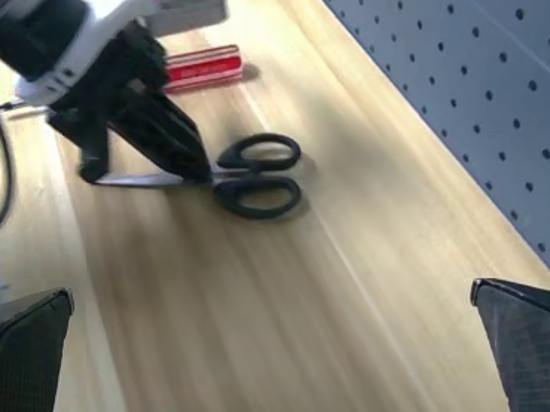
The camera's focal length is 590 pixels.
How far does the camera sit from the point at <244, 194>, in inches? 14.3 in
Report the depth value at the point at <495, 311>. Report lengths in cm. 10.2 cm
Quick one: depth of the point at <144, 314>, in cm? 30.8 cm
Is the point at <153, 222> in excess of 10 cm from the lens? yes
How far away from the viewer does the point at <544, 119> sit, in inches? 11.7 in
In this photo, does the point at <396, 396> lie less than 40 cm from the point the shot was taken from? yes
